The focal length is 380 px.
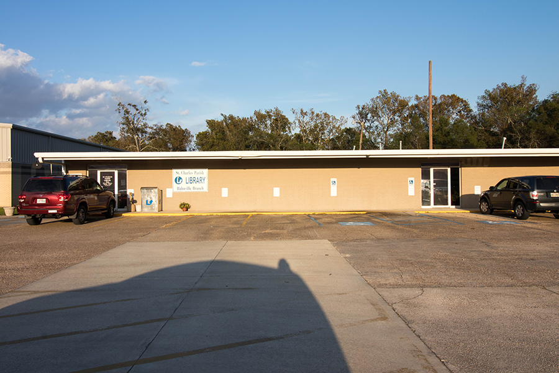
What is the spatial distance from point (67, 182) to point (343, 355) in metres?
13.9

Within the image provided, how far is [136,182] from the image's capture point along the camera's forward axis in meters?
20.6

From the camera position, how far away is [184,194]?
67.8 ft

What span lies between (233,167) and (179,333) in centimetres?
1660

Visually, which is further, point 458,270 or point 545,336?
point 458,270

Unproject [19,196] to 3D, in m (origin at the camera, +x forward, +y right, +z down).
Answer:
(14.08, -9.75, 0.38)

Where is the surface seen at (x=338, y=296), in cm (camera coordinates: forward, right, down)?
(566, 89, 166)

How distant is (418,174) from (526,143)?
2868 cm

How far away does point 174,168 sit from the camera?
2067 centimetres

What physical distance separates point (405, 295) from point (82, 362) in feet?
14.2

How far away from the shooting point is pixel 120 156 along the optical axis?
62.8ft

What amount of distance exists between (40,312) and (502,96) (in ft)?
193

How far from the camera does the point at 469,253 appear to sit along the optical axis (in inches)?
333

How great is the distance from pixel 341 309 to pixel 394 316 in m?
0.69

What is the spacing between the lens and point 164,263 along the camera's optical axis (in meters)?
7.99

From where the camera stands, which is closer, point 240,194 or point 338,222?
point 338,222

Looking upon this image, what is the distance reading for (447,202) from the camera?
20.8 meters

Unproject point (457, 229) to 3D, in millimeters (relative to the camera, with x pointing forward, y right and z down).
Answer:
(12172, 5768, 1399)

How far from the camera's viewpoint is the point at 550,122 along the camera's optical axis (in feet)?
128

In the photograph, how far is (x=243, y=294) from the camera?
228 inches

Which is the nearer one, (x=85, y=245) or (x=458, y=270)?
(x=458, y=270)

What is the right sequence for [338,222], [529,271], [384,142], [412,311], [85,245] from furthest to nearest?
[384,142] → [338,222] → [85,245] → [529,271] → [412,311]

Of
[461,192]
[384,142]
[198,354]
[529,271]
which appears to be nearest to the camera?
[198,354]
